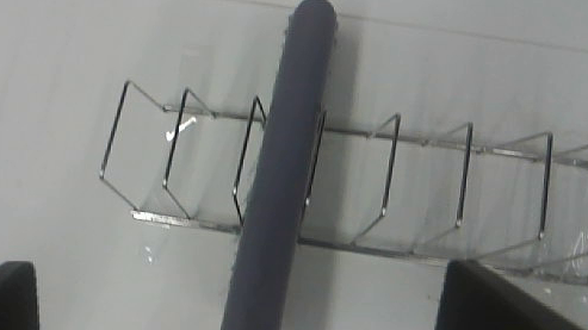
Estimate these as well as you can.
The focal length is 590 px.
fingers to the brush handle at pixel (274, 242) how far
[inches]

~7.9 in

